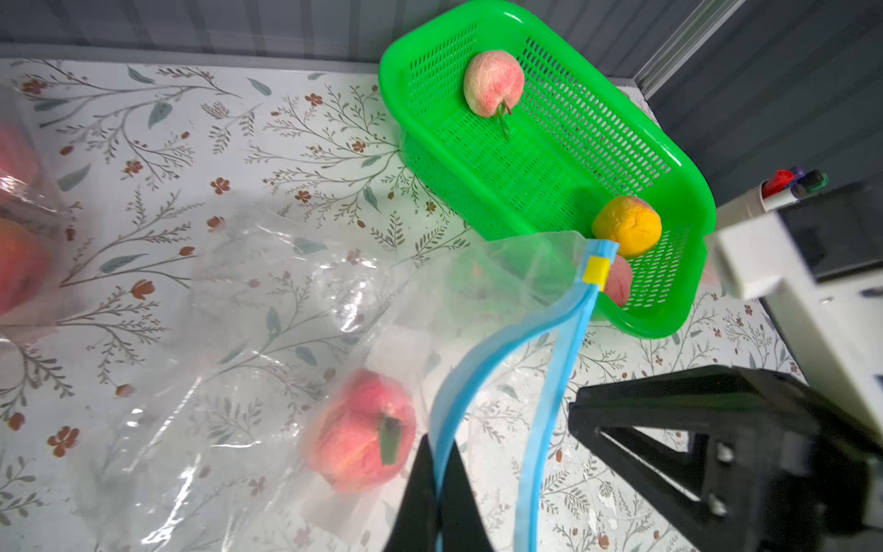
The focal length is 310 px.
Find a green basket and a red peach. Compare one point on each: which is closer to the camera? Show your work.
Green basket: at (587, 150), depth ≈ 43.1 cm
Red peach: at (495, 75), depth ≈ 36.6 cm
Compare the depths: 36.6 < 43.1
Closer to the camera: red peach
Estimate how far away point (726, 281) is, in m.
0.13
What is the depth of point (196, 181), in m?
0.29
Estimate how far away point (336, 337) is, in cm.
28.7
